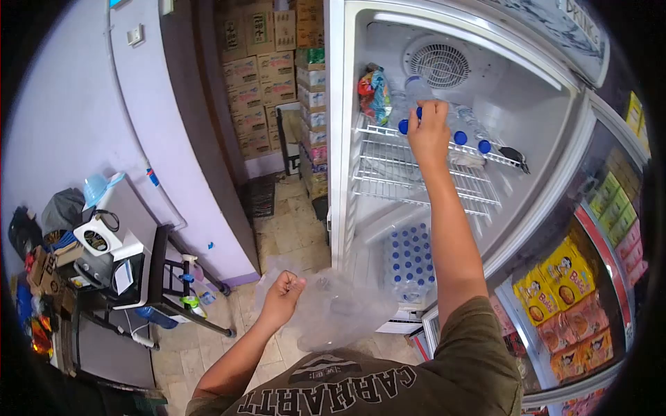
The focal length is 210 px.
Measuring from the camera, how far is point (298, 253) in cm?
166.0

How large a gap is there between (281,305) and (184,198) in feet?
2.47

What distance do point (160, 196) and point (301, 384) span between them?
35.83 inches

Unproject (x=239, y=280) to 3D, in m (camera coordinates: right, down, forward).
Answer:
(-0.663, 0.499, 1.401)

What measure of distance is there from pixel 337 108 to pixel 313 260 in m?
1.37

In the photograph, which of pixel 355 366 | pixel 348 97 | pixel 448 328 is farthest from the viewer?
pixel 348 97

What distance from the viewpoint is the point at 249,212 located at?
1846 mm

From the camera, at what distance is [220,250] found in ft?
3.63

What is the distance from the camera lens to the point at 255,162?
225.2 cm

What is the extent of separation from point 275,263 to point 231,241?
26.36 inches

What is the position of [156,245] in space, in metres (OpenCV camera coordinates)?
(-0.853, 0.162, 0.777)

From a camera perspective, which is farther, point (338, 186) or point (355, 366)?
point (338, 186)

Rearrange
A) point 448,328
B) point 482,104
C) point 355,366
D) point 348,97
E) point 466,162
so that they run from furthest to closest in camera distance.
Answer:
point 466,162, point 482,104, point 348,97, point 355,366, point 448,328

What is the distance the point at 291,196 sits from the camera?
211.5cm

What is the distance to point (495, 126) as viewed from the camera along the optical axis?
46.4 cm

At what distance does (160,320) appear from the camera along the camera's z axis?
41.90 inches

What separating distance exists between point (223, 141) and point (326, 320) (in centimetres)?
170.5

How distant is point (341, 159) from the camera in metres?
0.43

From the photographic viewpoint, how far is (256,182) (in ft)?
7.74

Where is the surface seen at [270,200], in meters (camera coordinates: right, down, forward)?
(-0.616, -0.117, 2.106)

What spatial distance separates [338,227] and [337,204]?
9.3 centimetres

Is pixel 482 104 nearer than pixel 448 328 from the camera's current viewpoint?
No

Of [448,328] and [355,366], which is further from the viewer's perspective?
[355,366]
